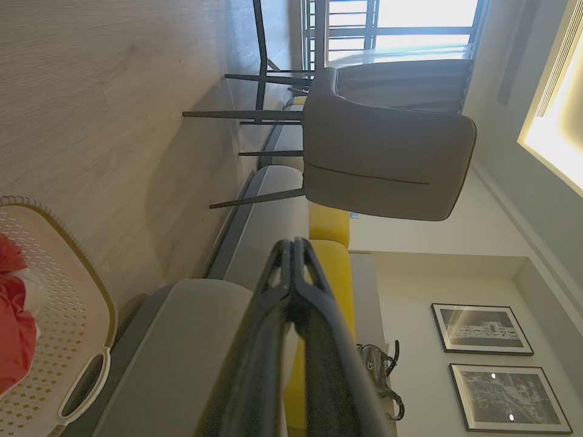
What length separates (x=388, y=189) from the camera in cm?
100.9

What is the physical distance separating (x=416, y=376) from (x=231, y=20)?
252.7 cm

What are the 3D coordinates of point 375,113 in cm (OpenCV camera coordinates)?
(26.1, -33.0, 90.3)

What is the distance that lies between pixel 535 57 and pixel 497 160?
1104 millimetres

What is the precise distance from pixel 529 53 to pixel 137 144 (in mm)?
3622

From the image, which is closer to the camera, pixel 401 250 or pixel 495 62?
pixel 401 250

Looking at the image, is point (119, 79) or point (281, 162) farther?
point (281, 162)

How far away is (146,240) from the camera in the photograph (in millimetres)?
835

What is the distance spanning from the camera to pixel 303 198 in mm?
1707

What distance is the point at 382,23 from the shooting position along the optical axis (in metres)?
3.39

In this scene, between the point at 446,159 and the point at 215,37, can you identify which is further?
the point at 215,37

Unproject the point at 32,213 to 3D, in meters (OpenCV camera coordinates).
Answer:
(-0.326, -0.006, 0.367)

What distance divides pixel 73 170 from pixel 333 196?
2.666 ft

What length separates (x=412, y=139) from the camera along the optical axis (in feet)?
2.92

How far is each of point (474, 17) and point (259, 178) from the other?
11.073ft

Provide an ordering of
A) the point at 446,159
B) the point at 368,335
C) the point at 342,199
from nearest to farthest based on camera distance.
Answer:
the point at 446,159 < the point at 342,199 < the point at 368,335

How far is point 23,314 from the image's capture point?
17.42 inches

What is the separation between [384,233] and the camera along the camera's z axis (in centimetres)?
288.4

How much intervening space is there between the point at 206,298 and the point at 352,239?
2291mm

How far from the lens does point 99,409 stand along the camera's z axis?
1.731ft

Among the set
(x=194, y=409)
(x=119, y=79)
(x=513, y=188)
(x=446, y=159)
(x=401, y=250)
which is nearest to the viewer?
(x=194, y=409)

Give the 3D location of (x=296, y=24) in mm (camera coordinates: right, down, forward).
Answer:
(45, -2061, 3014)

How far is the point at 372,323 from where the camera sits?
7.576 ft
